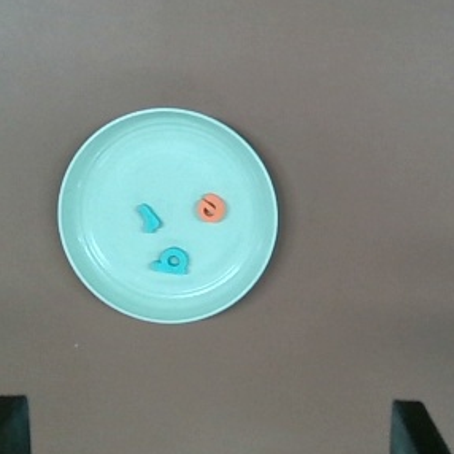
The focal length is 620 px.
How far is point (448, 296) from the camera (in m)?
0.587
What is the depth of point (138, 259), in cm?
58.2
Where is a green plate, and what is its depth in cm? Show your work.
Pixel: (107, 251)
Opposite edges: (57, 215), (278, 215)
Apparent size = 278 − 57 = 221 px
Actual size ≈ 20.0 cm
Distance from the camera = focal length × actual size / apparent size = 620 × 20.0 / 221 = 56.1 cm
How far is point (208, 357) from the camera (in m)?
0.603
